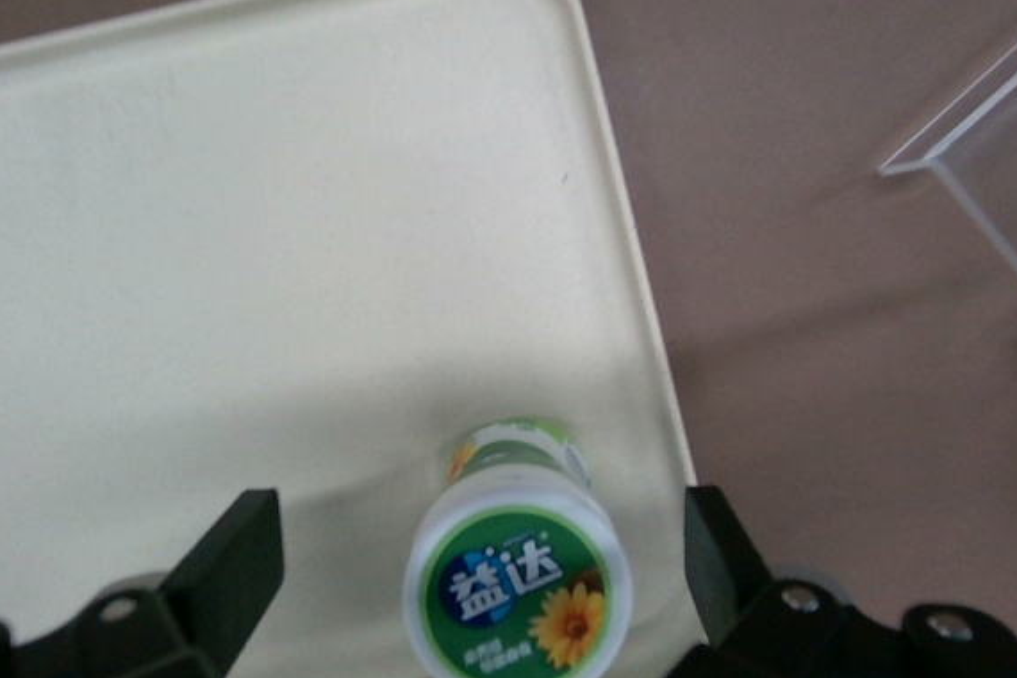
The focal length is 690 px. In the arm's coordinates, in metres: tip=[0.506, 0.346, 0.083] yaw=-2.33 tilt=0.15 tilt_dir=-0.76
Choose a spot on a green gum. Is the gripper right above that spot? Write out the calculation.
Green gum: pixel (516, 578)
Spot straight below the gripper: (491, 484)
Gap right in the picture ≈ 0.006 m
Gap up in the picture ≈ -0.022 m
Picture right, in the arm's axes = (cos(yaw), sin(yaw)) = (cos(-2.33), sin(-2.33)) = (-0.688, -0.725)
Picture up, in the arm's axes = (-sin(yaw), cos(yaw)) = (0.725, -0.688)
Move = gap right × picture right + gap up × picture up = 0.006 × (-0.688, -0.725) + (-0.022) × (0.725, -0.688) = (-0.020, 0.011) m
Target = tip + move = (0.506, 0.346) + (-0.020, 0.011) = (0.486, 0.357) m
Distance to move = √((-0.020)² + 0.011²) = 0.023 m
Lined up (within 0.02 m)? 0.023 ≥ 0.02, so no
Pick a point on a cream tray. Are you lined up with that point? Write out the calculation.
Cream tray: pixel (275, 186)
Spot straight below the gripper: (491, 484)
Gap right in the picture ≈ -0.080 m
Gap up in the picture ≈ 0.083 m
Picture right, in the arm's axes = (cos(yaw), sin(yaw)) = (cos(-2.33), sin(-2.33)) = (-0.688, -0.725)
Picture up, in the arm's axes = (-sin(yaw), cos(yaw)) = (0.725, -0.688)
Move = gap right × picture right + gap up × picture up = -0.080 × (-0.688, -0.725) + 0.083 × (0.725, -0.688) = (0.115, 0.001) m
Target = tip + move = (0.506, 0.346) + (0.115, 0.001) = (0.621, 0.347) m
Distance to move = √(0.115² + 0.001²) = 0.115 m
Lined up (within 0.02 m)? 0.115 ≥ 0.02, so no
